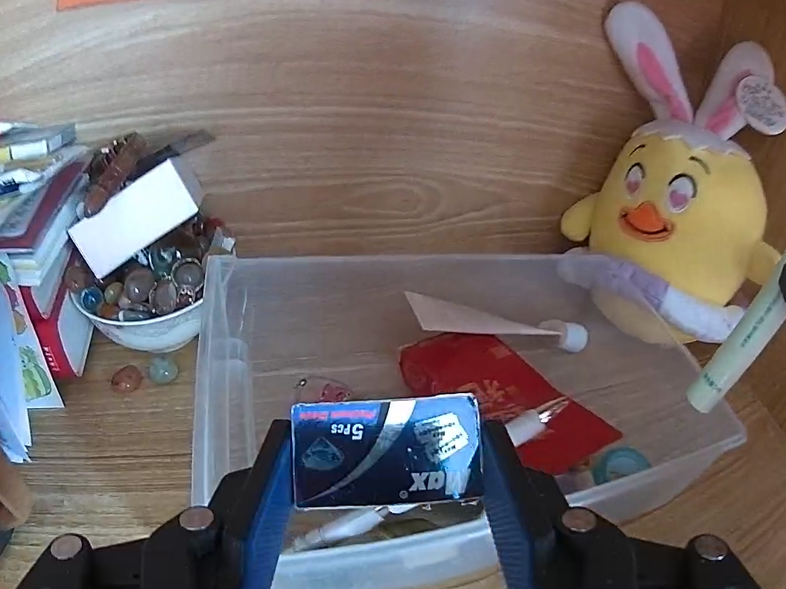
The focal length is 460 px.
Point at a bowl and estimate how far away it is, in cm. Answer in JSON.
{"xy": [159, 334], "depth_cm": 23.5}
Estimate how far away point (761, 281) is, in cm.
24.8
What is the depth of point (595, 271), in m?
0.296
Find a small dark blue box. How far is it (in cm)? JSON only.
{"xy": [358, 452], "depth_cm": 11.1}
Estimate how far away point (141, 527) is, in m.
0.185
